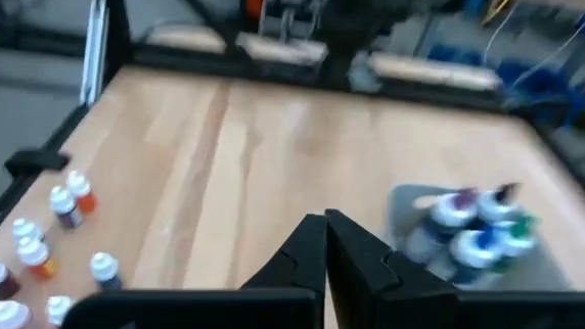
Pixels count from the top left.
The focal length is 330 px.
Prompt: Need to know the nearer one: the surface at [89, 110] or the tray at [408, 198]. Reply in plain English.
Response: The tray at [408, 198] is closer to the camera.

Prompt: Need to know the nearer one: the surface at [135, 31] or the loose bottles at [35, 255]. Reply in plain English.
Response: The loose bottles at [35, 255] is closer to the camera.

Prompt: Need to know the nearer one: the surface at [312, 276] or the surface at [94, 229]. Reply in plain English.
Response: The surface at [312, 276] is closer to the camera.

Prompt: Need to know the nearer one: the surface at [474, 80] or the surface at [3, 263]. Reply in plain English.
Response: The surface at [3, 263] is closer to the camera.

